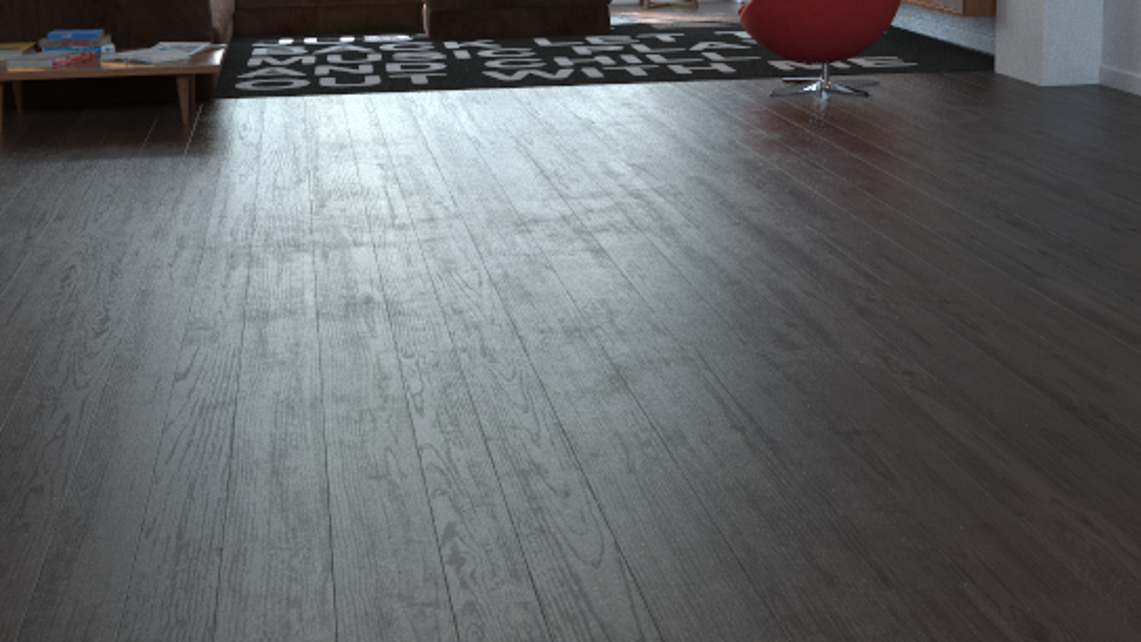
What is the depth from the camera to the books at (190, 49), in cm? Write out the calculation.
Opposite edges: (155, 45), (217, 45)
Real size across the view ~ 28.5 cm
Apparent size = 217 - 155 = 62 px
Focal length ~ 1860 px
Depth = focal length * real size / apparent size = 1860 * 28.5 / 62 = 855.0 cm
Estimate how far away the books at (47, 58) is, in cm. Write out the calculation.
Opposite edges: (6, 60), (99, 58)
Real size across the view ~ 40.8 cm
Apparent size = sqrt((99 - 6)**2 + (60 - 58)**2) = 93 px
Depth = focal length * real size / apparent size = 1860 * 40.8 / 93 = 816.0 cm
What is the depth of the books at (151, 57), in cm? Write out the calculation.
Opposite edges: (107, 54), (201, 51)
Real size across the view ~ 41.3 cm
Apparent size = sqrt((201 - 107)**2 + (54 - 51)**2) = 94 px
Depth = focal length * real size / apparent size = 1860 * 41.3 / 94 = 817.2 cm
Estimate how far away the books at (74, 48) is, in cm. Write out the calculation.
Opposite edges: (40, 51), (117, 49)
Real size across the view ~ 35.4 cm
Apparent size = sqrt((117 - 40)**2 + (51 - 49)**2) = 77 px
Depth = focal length * real size / apparent size = 1860 * 35.4 / 77 = 855.1 cm
